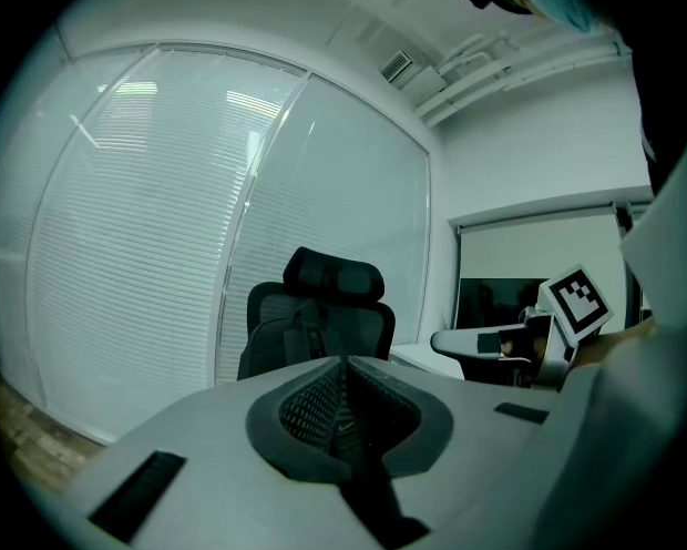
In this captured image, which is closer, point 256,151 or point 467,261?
point 256,151

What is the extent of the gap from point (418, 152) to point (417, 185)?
1.361 ft

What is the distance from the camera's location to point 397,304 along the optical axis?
101.6 centimetres

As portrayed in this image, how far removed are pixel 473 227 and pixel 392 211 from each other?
0.92 metres

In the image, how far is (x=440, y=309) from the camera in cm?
127.4

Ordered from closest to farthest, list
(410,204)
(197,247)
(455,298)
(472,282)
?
(197,247) → (472,282) → (410,204) → (455,298)

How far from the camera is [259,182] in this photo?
0.62 meters

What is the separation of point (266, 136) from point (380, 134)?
0.84 meters

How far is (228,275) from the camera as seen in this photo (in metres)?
0.56

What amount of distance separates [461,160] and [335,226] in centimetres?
165.8

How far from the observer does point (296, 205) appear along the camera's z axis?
2.314 ft

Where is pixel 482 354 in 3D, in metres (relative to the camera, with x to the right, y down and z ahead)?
(0.135, 0.077, 0.125)

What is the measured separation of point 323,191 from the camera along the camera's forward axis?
774mm

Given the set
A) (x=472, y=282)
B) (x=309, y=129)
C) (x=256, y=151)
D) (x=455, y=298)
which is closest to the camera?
(x=256, y=151)

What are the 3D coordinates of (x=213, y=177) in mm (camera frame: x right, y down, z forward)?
(-526, -394, 520)

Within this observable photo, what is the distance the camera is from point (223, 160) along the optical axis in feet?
1.75

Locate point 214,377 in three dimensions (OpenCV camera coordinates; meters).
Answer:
(-0.515, 0.409, 0.506)

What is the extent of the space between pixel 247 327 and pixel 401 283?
895mm

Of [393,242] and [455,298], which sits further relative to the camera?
[455,298]

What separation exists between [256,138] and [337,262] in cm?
70.3

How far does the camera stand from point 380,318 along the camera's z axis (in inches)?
25.68

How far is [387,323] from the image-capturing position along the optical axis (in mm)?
651

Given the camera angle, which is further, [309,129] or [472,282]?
[472,282]
